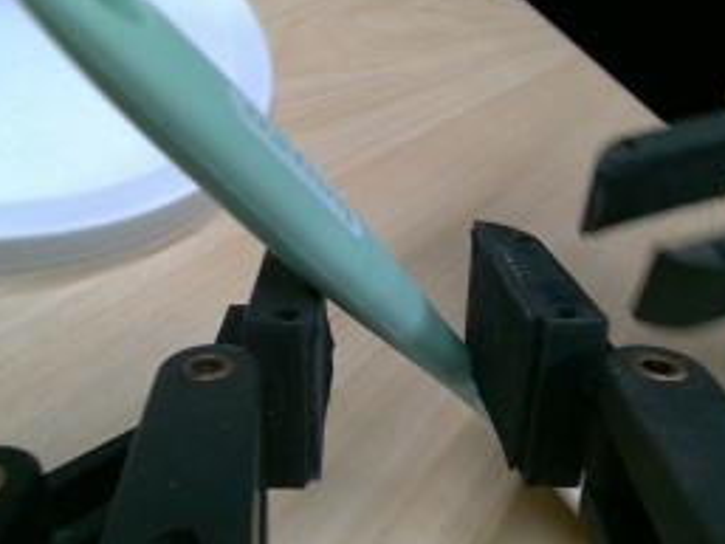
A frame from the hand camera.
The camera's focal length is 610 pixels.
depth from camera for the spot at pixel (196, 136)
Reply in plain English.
Around 0.067m.

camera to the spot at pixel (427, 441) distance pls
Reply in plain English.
The camera is 0.173m from the spot at pixel (427, 441).

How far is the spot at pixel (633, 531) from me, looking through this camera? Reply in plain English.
It's roughly 0.071m from the lens.

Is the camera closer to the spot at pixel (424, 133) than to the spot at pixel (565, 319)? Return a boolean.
false

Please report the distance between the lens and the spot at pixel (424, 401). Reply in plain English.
That's 0.182m.

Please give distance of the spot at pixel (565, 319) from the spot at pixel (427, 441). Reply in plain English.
My estimate is 0.105m.

